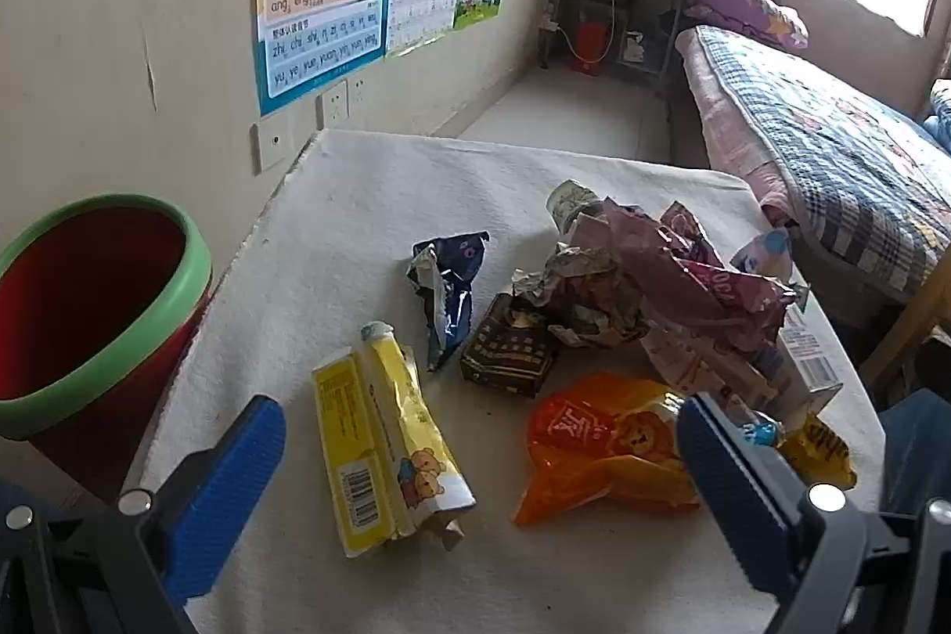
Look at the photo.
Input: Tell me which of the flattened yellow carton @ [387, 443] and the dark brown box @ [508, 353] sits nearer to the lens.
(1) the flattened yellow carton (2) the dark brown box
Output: (1)
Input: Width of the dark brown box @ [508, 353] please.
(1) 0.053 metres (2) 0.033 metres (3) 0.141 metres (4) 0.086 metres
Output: (1)
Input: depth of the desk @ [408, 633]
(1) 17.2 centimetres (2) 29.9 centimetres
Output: (1)
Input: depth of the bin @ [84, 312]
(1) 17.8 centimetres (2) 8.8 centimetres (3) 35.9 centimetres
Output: (3)
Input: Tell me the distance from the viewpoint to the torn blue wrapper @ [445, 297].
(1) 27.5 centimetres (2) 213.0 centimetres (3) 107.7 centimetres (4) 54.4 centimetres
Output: (1)
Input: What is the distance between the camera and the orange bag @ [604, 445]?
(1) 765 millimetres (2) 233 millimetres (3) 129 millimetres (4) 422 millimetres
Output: (2)
